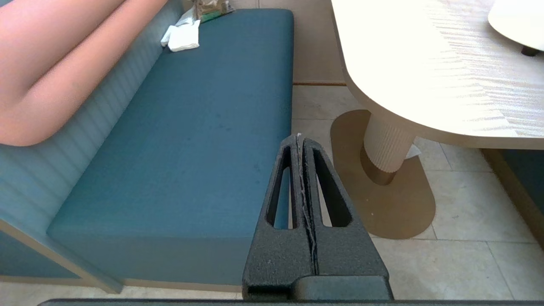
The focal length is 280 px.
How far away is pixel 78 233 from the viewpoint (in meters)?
0.55

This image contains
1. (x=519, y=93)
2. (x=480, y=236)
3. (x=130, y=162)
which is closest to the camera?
(x=519, y=93)

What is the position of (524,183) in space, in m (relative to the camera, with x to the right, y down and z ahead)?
(0.985, 0.109, 1.094)

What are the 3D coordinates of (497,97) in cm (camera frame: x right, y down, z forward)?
(30.9, -8.1, 38.5)

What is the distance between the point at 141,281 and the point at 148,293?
75 mm

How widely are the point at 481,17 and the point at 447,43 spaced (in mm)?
153

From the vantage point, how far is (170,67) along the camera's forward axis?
97.9cm

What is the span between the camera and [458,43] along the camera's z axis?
0.49 meters

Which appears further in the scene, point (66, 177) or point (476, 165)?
point (476, 165)

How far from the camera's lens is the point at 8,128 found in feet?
1.46

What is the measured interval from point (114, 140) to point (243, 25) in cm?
75.0

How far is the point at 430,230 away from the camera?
106.5 centimetres

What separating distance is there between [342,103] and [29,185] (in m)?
1.39

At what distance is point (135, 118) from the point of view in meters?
0.80

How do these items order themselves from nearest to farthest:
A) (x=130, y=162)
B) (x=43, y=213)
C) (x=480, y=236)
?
(x=43, y=213) < (x=130, y=162) < (x=480, y=236)

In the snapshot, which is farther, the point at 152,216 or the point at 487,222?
the point at 487,222

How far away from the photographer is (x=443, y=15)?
0.56m

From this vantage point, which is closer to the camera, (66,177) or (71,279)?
(66,177)

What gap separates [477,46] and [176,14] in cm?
116.5

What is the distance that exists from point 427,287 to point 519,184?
602 mm

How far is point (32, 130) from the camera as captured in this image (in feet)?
1.57

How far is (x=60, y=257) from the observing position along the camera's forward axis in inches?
23.48

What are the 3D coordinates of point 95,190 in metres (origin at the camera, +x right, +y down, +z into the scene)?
(-0.404, 0.077, 0.619)
